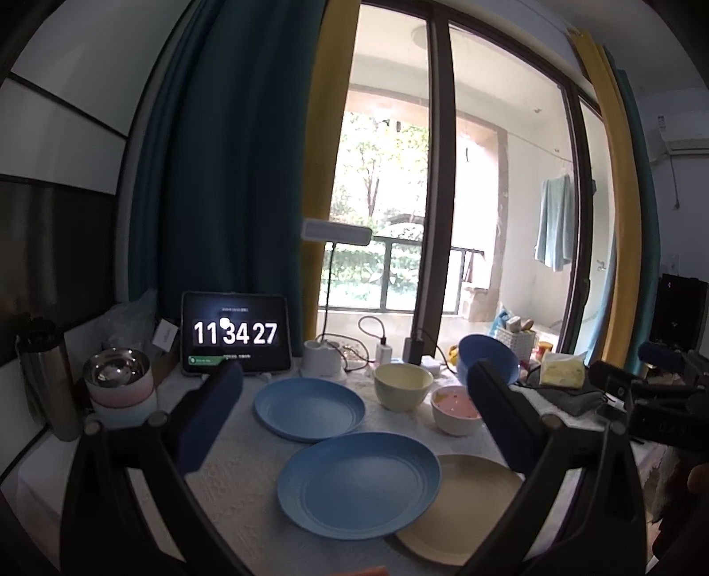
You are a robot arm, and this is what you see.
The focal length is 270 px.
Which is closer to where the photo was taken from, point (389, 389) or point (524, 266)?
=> point (389, 389)
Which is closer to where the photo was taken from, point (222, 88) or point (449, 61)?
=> point (222, 88)
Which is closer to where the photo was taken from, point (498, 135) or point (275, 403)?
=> point (275, 403)
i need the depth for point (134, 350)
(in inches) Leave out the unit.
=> 12.7
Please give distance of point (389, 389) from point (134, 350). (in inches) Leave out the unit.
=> 17.5
